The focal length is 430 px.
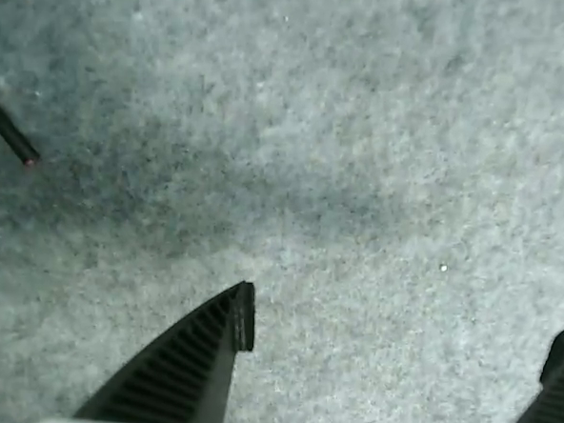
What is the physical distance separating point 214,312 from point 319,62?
0.283 feet

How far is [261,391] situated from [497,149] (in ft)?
0.406

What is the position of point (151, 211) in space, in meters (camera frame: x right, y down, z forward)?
(-0.046, 0.000, 0.153)

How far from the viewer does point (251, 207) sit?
152mm

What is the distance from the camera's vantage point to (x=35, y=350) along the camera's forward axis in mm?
165

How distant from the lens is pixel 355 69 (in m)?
0.142

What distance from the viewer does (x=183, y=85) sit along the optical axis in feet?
0.470

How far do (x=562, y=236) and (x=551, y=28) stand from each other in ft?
0.233

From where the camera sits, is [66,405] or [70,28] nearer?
[70,28]

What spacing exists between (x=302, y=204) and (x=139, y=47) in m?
0.074

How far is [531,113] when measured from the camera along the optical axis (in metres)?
0.144

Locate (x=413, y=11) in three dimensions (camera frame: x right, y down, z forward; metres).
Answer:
(0.042, -0.064, 0.139)

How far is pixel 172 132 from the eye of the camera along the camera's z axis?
0.147 m

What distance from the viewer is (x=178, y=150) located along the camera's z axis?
0.148 metres

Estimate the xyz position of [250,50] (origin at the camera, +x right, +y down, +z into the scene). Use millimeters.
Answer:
(-10, -53, 141)

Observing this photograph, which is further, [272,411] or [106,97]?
[272,411]

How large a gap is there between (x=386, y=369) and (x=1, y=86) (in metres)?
0.169

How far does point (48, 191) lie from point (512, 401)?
0.623 feet

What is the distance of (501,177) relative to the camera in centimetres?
14.8

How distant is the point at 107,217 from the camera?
0.504 feet
